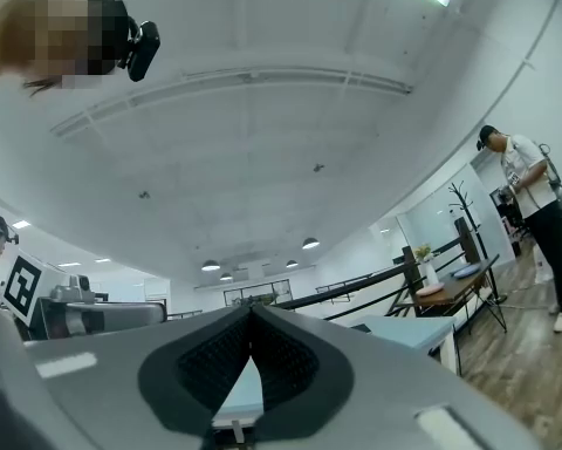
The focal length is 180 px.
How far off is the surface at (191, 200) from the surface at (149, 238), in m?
About 1.487 m.
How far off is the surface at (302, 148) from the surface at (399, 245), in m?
About 4.344 m.
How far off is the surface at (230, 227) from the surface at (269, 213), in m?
About 1.367 m.
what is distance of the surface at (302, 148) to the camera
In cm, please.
About 349.6 cm.
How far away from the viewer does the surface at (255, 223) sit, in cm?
About 571.5 cm.
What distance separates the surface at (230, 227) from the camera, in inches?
About 217.9 in.
